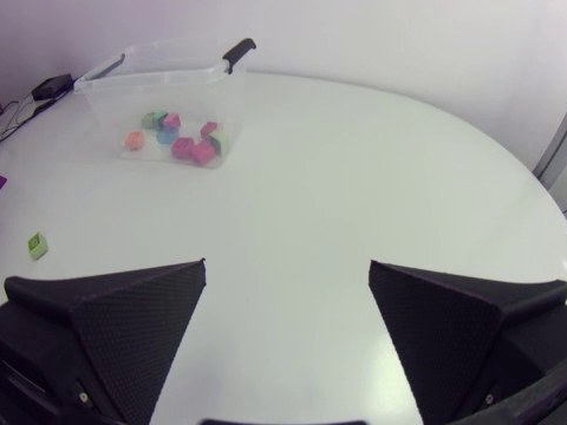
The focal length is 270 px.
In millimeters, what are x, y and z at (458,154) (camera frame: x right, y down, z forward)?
(375, -121, 477)

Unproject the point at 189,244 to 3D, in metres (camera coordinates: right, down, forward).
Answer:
(-0.124, 0.044, 0.339)

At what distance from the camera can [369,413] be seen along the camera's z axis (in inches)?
8.21

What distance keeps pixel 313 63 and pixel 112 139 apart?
535 millimetres

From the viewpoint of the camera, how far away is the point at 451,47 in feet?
1.613

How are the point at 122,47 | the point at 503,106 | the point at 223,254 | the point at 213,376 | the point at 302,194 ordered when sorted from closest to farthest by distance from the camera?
the point at 213,376
the point at 223,254
the point at 302,194
the point at 503,106
the point at 122,47

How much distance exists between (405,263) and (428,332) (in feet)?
0.943

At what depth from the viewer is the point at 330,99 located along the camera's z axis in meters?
0.586

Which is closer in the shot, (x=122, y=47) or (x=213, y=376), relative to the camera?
(x=213, y=376)

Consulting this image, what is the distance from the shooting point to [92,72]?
339 mm

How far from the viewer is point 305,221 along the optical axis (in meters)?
0.366

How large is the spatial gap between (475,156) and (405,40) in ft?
1.101

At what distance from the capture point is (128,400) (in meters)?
0.048

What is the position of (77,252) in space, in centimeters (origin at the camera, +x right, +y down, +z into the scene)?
(-31.5, 6.5, 31.9)

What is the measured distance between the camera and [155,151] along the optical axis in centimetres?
42.4

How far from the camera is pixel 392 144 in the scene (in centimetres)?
48.1

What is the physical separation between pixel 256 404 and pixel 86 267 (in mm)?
290

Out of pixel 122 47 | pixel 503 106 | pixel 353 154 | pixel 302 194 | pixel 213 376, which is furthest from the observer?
pixel 122 47

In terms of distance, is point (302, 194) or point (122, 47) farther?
point (122, 47)

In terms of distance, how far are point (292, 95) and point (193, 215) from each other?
0.394m

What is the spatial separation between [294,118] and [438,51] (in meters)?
0.436

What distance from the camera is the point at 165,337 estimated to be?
0.238ft

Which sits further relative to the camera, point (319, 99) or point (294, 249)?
point (319, 99)
